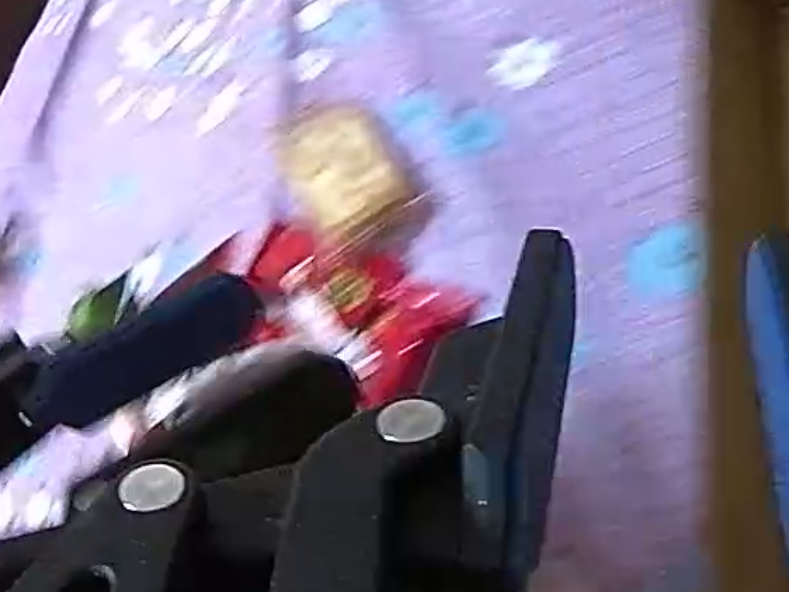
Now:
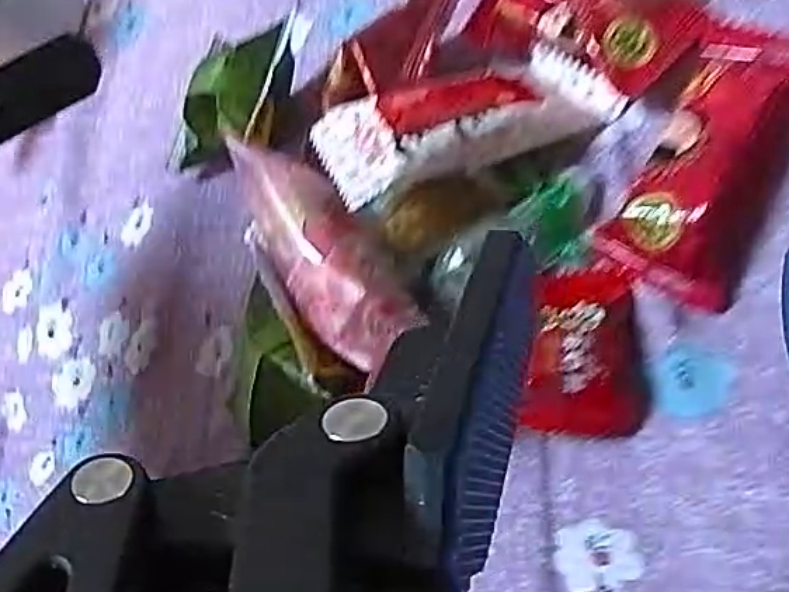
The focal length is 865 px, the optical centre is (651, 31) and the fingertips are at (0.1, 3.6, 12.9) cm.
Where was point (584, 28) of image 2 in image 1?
[314, 282]
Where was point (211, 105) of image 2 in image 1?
[82, 339]
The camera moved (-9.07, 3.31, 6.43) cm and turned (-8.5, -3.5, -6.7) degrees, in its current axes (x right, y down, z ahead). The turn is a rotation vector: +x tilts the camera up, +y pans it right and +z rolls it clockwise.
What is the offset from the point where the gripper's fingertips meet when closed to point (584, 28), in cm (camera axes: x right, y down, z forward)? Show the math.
Same point in image 1: (314, 282)
Lens distortion: too large to triangulate
Depth ~ 23.0 cm
Right of the camera = (x - centre x) * depth / focal length = (584 - 651) * 23.0 / 865 = -1.8 cm
Down from the camera = (y - centre y) * depth / focal length = (28 - 31) * 23.0 / 865 = -0.1 cm
From the fingertips = (right, down, depth) - fingertips = (-1.8, -0.1, 23.0) - (0.1, 3.6, 12.9) = (-1.9, -3.7, 10.1) cm
Would closing now pinch that exact spot? no
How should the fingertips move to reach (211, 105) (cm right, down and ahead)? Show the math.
Same point in image 1: (82, 339)
Lens distortion: too large to triangulate
Depth ~ 26.7 cm
Right of the camera ~ -15.0 cm
Down from the camera ~ 2.5 cm
From the fingertips = (right, down, depth) - fingertips = (-15.0, 2.5, 26.7) - (0.1, 3.6, 12.9) = (-15.1, -1.1, 13.8) cm
Would closing now pinch that exact spot? no
